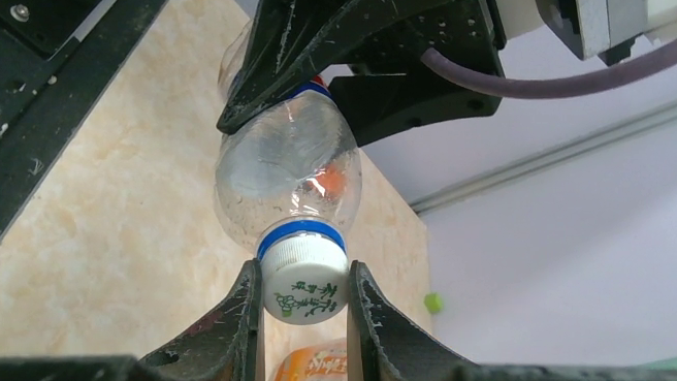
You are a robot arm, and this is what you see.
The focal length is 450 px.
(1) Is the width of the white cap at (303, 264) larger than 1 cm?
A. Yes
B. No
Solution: A. Yes
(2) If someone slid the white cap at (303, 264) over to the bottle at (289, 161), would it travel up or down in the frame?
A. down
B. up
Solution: B. up
